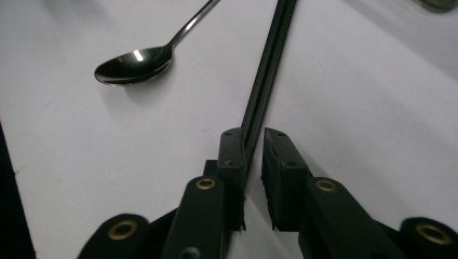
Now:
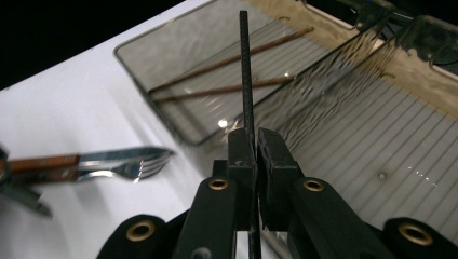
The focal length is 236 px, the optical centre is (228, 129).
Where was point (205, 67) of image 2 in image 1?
out of view
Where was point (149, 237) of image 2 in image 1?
on the gripper
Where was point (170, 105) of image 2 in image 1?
out of view
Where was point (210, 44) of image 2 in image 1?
out of view
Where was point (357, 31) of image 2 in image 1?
out of view
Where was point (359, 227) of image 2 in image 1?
on the gripper
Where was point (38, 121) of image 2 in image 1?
out of view
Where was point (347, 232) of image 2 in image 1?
on the gripper
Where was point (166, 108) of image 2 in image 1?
out of view
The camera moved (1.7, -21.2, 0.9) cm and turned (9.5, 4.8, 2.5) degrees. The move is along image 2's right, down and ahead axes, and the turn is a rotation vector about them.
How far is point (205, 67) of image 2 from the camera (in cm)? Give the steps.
Match in image 1: out of view, so can't triangulate
Depth by eye ≈ 31.7 cm
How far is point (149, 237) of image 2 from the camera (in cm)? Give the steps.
Match in image 1: it moves with the camera, so can't triangulate
Depth by eye ≈ 5.2 cm
